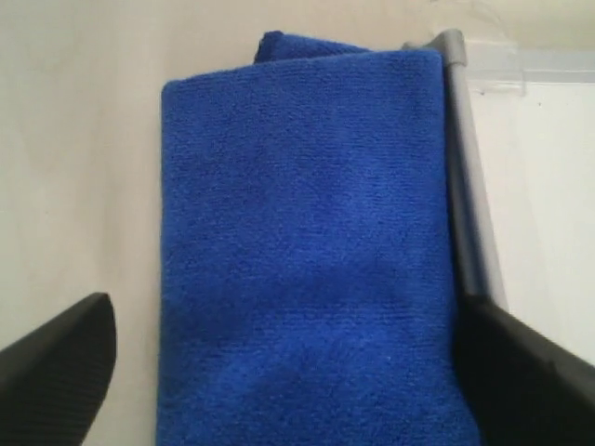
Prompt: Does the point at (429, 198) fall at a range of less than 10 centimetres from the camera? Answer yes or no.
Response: No

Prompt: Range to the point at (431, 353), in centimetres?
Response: Around 11.7 centimetres

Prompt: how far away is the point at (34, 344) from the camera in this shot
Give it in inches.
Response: Around 3.5 inches

